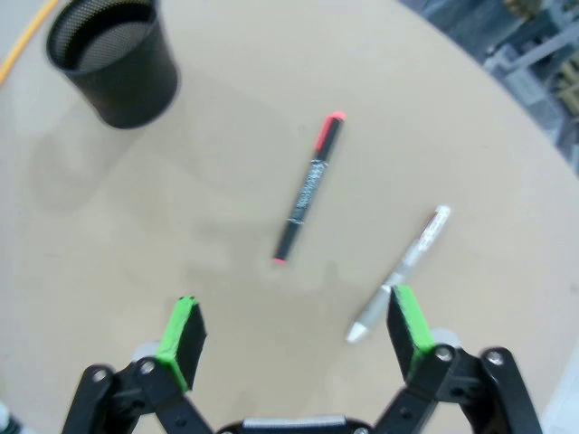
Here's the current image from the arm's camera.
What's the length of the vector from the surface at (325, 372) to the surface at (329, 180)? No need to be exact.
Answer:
Around 16 cm.
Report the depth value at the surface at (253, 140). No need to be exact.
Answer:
Around 26 cm.
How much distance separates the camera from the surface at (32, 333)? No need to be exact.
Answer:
Around 21 cm.
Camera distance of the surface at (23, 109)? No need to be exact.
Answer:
Around 22 cm.
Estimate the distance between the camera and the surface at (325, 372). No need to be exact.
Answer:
Around 25 cm.
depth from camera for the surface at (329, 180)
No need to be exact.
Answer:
Around 26 cm.
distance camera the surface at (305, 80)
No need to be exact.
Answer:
Around 27 cm.
